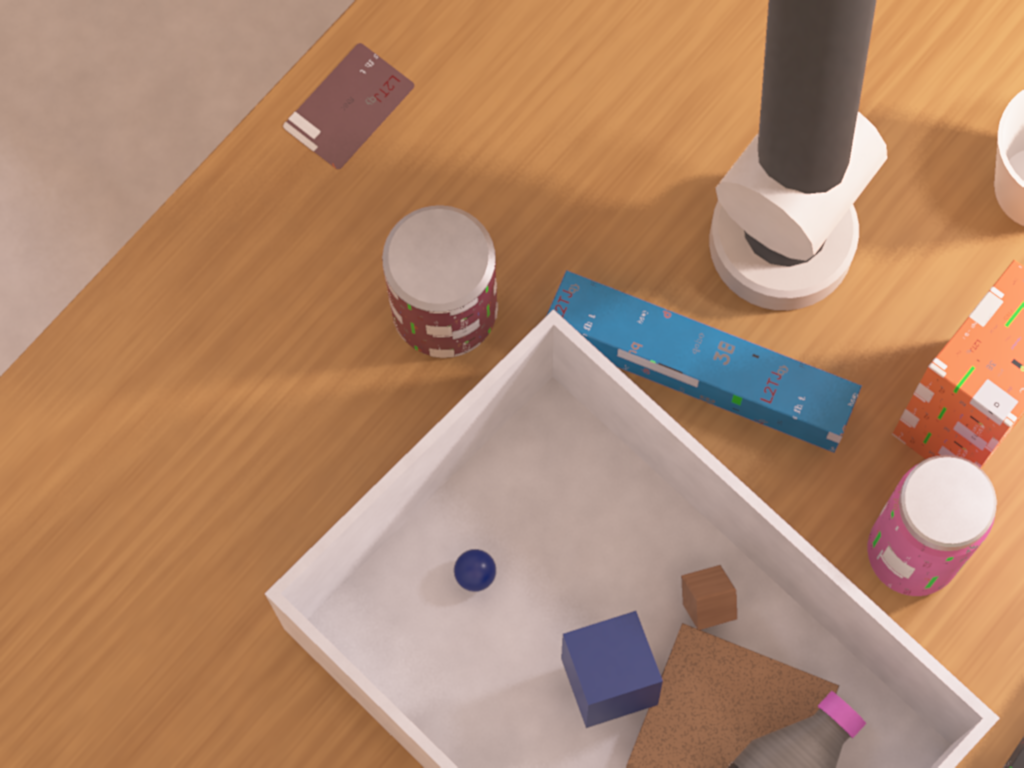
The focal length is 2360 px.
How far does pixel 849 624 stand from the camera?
152.8 cm

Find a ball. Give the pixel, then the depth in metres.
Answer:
(475, 570), 1.570 metres

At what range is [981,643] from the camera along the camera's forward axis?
1585 millimetres

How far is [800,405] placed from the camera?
1588mm

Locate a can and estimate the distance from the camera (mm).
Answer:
(441,280), 1546 mm

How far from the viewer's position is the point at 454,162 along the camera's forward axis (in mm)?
1688

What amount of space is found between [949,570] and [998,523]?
0.351ft

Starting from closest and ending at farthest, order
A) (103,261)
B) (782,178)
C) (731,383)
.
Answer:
1. (782,178)
2. (731,383)
3. (103,261)

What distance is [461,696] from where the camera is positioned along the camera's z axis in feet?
5.17

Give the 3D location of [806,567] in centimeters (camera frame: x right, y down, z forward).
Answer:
(18.7, 11.7, 150.2)

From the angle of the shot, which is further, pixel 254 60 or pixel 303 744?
pixel 254 60

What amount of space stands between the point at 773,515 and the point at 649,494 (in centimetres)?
14.4

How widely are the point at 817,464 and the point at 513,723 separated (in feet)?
0.90

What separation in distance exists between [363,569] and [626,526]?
7.12 inches

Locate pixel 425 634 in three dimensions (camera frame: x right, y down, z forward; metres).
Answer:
(-0.058, 0.168, 1.587)

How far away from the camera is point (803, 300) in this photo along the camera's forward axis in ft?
5.36

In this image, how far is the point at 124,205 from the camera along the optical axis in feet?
7.90

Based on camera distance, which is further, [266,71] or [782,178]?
[266,71]

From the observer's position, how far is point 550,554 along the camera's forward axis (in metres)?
1.60
